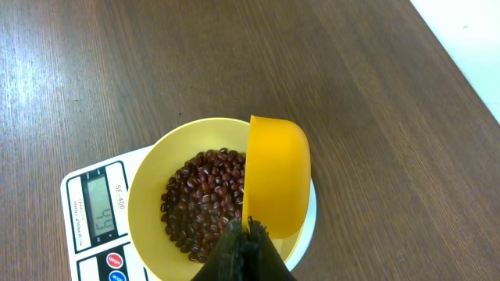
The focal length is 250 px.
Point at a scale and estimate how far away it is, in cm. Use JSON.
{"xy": [105, 260], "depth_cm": 21.1}
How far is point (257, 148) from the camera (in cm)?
11.7
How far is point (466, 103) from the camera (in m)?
0.32
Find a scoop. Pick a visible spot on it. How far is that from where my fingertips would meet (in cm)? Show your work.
Where the fingertips would meet: pixel (247, 232), depth ~ 9.5 cm
Scoop: pixel (278, 155), depth ~ 11.7 cm
Forward = object depth - fingertip depth = 11.7 - 9.5 = 2.2 cm
Right of the fingertips ~ 1.4 cm
Down from the fingertips ~ -2.8 cm
Straight-line distance = sqrt(forward**2 + right**2 + down**2) = sqrt(2.2**2 + 1.4**2 + (-2.8)**2) = 3.8 cm
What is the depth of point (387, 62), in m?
0.33
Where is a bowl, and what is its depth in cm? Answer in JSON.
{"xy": [212, 133], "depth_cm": 20.3}
